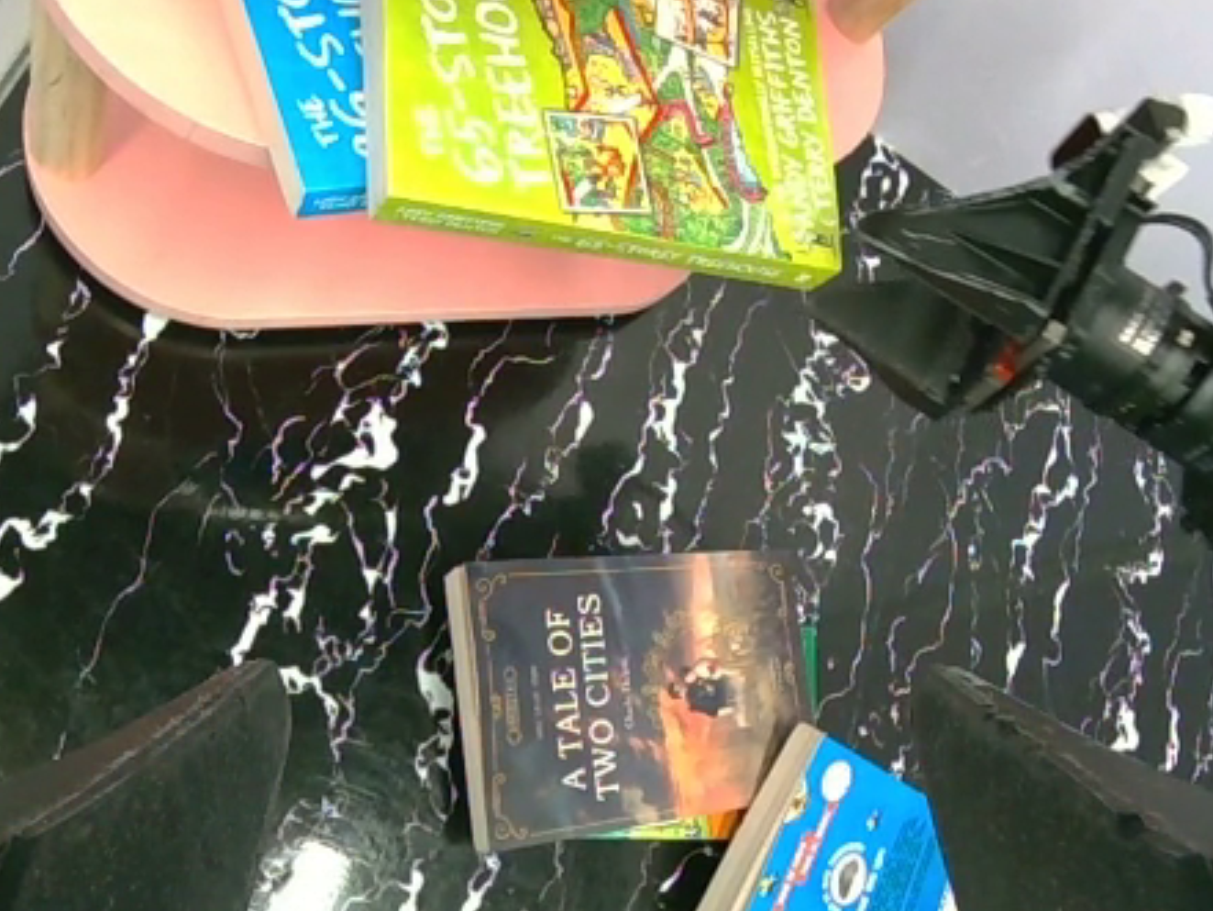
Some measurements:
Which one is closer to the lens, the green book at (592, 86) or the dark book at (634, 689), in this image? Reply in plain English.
Of the green book at (592, 86) and the dark book at (634, 689), nearest the camera position is the green book.
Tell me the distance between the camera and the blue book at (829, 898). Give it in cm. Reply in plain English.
The camera depth at the blue book at (829, 898) is 60.6 cm.
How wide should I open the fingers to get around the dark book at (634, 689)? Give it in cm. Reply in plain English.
The dark book at (634, 689) measures 14.3 cm across.
